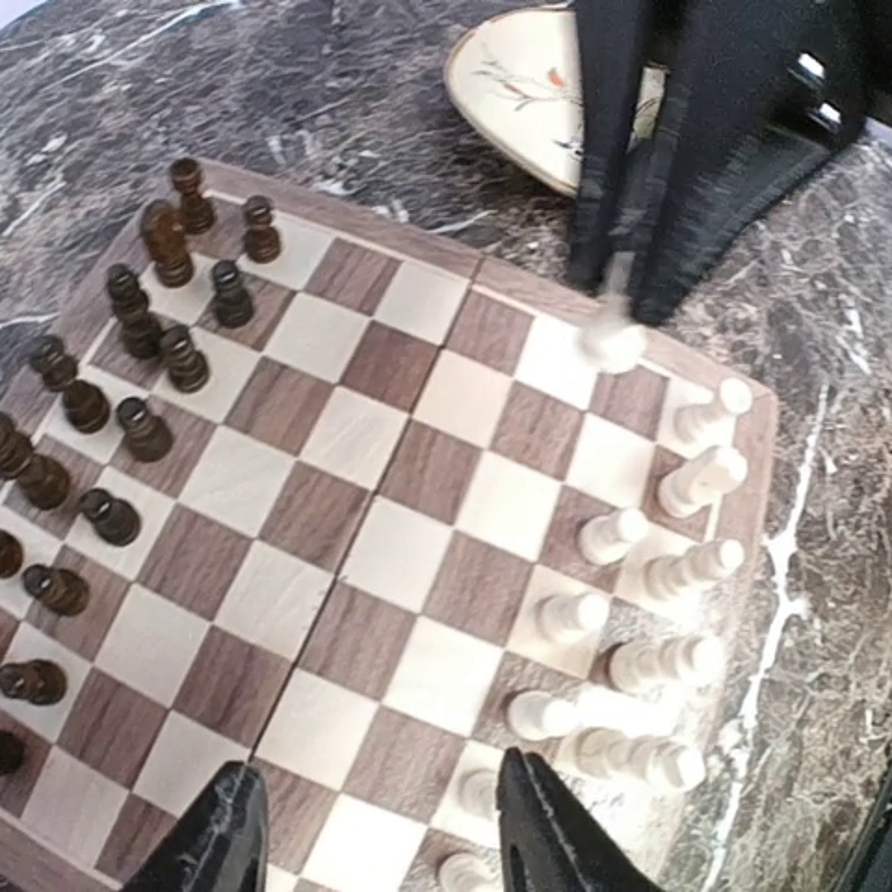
Where does the board at (398, 446) sit laterally compared with the fingertips? Measure in centimeters. Leave out the unit. Positive means right. 0.7
whats the distance to the white pawn at (712, 474) from the gripper fingers
Measure in centimeters. Leave out the unit. 15.0
Determine if the end effector, advanced 20 centimeters along its pointing direction, would still be short of the board at (398, 446). no
